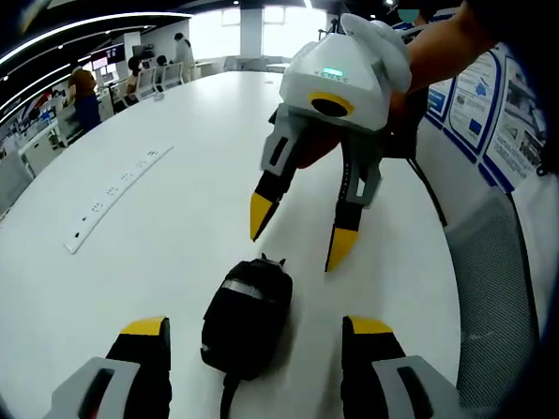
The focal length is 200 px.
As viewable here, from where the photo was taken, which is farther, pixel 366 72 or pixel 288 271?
pixel 288 271

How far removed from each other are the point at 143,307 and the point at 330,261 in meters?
0.195

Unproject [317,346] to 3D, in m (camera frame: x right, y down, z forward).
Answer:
(0.038, 0.125, 0.150)

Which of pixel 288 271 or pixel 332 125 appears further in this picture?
pixel 288 271

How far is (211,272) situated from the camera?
0.193 meters

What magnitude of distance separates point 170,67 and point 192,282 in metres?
3.915

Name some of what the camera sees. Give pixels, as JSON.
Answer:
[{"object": "wall posters", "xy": [489, 102]}]

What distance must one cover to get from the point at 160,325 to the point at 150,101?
3.408 feet

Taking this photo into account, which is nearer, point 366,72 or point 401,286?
point 366,72

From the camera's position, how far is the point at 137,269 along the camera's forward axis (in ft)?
0.587

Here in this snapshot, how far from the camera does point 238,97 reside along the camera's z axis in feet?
2.233

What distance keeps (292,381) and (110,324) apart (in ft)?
0.636

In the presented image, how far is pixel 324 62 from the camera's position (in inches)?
3.31

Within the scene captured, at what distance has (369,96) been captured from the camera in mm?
87

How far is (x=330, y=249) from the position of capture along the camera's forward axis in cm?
17.4

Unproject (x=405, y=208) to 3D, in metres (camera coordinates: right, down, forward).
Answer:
(0.227, -0.005, 0.307)

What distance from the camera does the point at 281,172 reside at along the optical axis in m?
0.172

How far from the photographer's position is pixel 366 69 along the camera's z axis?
80mm
